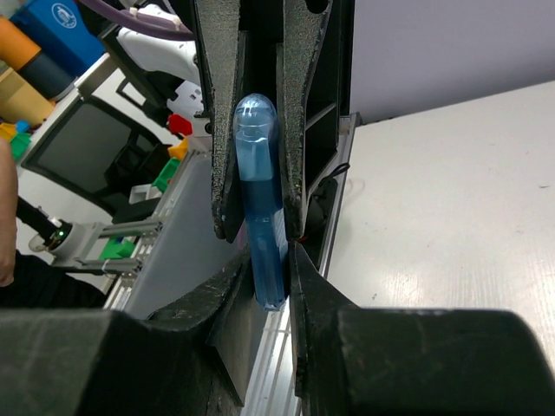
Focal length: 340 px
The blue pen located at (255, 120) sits 6.9 centimetres from the gripper's fingertips.
